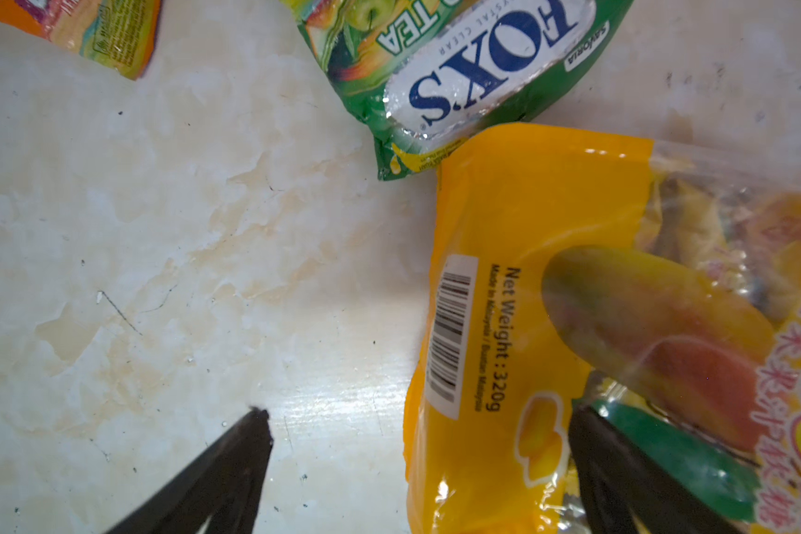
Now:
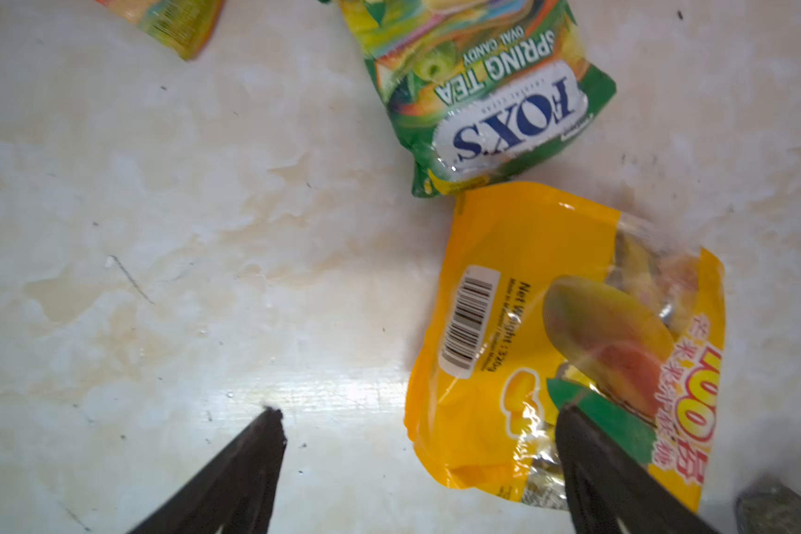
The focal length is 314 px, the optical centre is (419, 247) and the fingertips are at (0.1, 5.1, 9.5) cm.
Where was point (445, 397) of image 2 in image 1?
[432, 436]
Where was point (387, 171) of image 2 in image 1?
[355, 157]
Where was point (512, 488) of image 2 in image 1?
out of view
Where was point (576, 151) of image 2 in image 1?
[595, 82]
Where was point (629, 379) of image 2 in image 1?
[702, 392]
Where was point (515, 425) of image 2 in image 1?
[534, 468]
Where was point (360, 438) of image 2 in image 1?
[364, 468]
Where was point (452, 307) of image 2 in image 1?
[434, 314]
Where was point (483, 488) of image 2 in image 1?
out of view
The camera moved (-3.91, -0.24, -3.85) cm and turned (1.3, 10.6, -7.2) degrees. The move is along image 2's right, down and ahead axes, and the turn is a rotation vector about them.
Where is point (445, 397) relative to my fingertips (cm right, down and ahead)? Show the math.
Same point in image 1: (432, 436)
Lens distortion: small
Without the rotation = (432, 436) rotated by (-1.3, -10.6, 7.2) degrees = (348, 446)
Parallax in x = 348 - 445 = -97 px
Pixels from centre = 348 - 419 = -71 px
Depth = (focal length * move right - pixels from centre * move ahead) / parallax = (314 * (-3.91) - (-71) * (-3.85)) / (-97) = (-1227.74 - 273.35) / (-97) = -1501.09 / (-97) = 15.5 cm
Right of the camera: about 1.3 cm
Down from the camera: about 6.9 cm
Offset = (right, down, depth) - fingertips = (1.3, 6.9, 15.5) - (0.1, 5.1, 9.5) = (1.2, 1.8, 6.0) cm
Between the fingers? no
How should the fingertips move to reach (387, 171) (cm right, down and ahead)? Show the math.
Same point in image 1: (355, 157)
Lens distortion: small
Without the rotation = (355, 157) rotated by (-1.3, -10.6, 7.2) degrees = (304, 149)
Parallax in x = 304 - 387 = -83 px
Pixels from centre = 304 - 419 = -115 px
Depth = (focal length * move right - pixels from centre * move ahead) / parallax = (314 * (-3.91) - (-115) * (-3.85)) / (-83) = (-1227.74 - 442.75) / (-83) = -1670.49 / (-83) = 20.1 cm
Right of the camera: about -2.0 cm
Down from the camera: about -4.5 cm
Offset = (right, down, depth) - fingertips = (-2.0, -4.5, 20.1) - (0.1, 5.1, 9.5) = (-2.1, -9.6, 10.6) cm
Between the fingers? no
